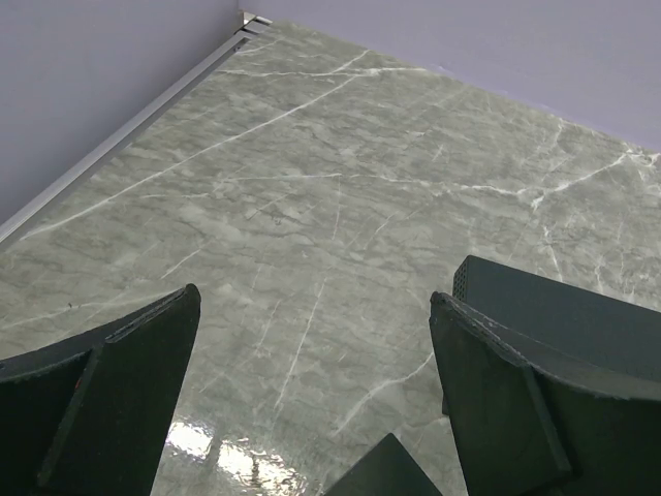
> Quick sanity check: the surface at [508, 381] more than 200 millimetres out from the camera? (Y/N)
N.
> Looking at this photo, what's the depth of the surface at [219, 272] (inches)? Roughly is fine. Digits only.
10
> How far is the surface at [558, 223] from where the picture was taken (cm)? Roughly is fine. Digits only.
34
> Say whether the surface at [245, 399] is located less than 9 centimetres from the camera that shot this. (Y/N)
N.
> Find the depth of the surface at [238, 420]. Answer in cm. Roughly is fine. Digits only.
21
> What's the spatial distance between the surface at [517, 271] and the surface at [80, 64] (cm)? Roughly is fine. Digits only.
35
